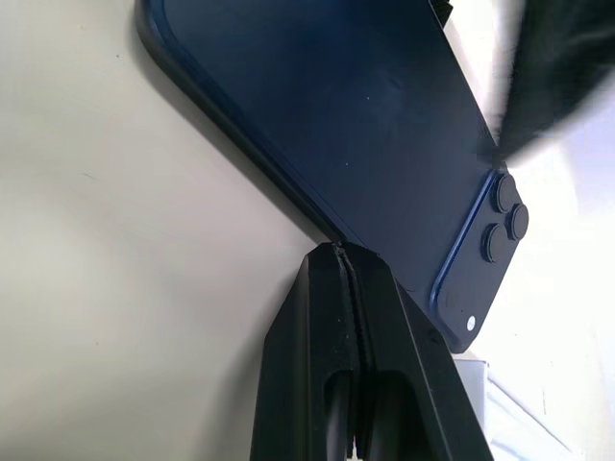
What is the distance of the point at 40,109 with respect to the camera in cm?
6.8

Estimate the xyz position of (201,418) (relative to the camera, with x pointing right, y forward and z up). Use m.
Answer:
(-0.021, 0.077, -0.039)

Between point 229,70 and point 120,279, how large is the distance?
0.048 metres

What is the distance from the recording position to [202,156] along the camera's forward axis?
0.083 metres

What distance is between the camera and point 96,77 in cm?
7.5

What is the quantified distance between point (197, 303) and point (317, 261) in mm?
27

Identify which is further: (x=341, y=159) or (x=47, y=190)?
(x=341, y=159)

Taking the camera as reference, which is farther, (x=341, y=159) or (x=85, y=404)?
(x=341, y=159)

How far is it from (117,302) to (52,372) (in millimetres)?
15

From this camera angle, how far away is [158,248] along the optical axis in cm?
7.6

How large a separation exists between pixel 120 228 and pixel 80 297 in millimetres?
14

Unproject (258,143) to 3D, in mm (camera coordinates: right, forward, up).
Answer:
(-10, 85, 19)

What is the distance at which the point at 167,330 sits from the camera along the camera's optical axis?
0.250ft

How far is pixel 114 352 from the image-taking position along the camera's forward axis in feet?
0.230

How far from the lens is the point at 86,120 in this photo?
0.073 metres

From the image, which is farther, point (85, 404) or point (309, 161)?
point (309, 161)

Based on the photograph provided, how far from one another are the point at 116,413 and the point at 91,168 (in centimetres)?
4.6

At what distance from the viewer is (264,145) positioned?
0.086m

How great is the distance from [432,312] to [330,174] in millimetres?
70

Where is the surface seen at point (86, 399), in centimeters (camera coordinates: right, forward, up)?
(-3.8, 6.7, -3.0)

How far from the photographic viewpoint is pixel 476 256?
0.156m
